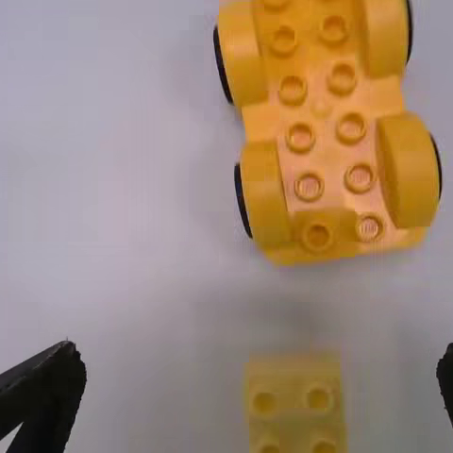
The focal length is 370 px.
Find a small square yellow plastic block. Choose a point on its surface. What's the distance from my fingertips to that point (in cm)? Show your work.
Where the fingertips would meet: pixel (259, 363), depth ≈ 9.5 cm
Small square yellow plastic block: pixel (293, 401), depth ≈ 11.4 cm
Forward = object depth - fingertip depth = 11.4 - 9.5 = 1.9 cm
Right of the fingertips ≈ 1.1 cm
Down from the fingertips ≈ 1.9 cm
Straight-line distance = √(forward² + right² + down²) = √(1.9² + 1.1² + 1.9²) = 2.9 cm
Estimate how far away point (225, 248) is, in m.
0.141
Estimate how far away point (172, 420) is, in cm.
14.1
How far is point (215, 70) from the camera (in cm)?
14.4
